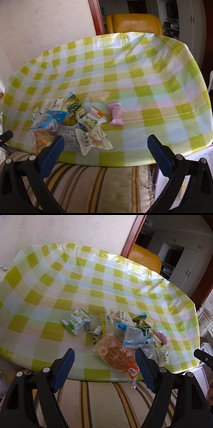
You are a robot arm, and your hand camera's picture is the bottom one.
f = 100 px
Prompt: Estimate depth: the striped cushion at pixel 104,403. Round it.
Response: 5 inches.

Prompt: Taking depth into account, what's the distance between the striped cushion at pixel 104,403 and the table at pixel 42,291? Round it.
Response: 15 inches.

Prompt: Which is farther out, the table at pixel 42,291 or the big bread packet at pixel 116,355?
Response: The table.

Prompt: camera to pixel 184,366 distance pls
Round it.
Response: 11 inches.

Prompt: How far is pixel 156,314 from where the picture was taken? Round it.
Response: 18 inches.

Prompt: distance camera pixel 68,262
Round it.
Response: 18 inches.

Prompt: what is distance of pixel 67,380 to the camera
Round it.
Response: 6 inches.

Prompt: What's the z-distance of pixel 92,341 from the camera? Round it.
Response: 10 inches.

